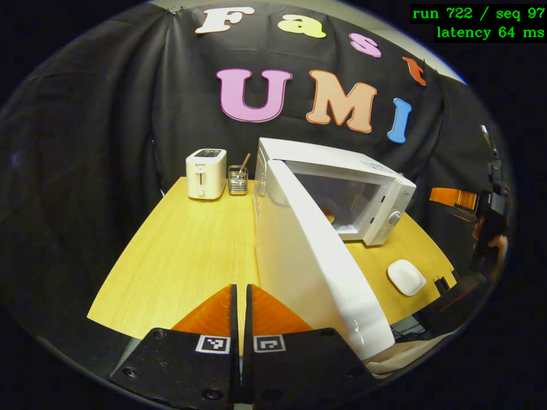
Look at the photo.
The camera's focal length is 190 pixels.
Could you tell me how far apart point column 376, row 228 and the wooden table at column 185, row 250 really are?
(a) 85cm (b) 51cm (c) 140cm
b
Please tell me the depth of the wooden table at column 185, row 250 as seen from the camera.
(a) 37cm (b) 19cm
a
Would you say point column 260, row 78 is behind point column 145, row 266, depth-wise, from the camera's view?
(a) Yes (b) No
a
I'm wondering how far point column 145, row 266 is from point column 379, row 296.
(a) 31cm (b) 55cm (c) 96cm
b
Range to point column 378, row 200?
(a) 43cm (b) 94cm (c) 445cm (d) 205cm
a
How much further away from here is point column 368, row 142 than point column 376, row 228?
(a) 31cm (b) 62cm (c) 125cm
a
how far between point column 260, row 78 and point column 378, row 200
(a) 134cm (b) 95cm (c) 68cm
c
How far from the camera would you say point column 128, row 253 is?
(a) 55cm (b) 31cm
b
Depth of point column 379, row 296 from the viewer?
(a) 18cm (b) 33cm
b
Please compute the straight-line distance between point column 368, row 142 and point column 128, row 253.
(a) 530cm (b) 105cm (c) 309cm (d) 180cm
b
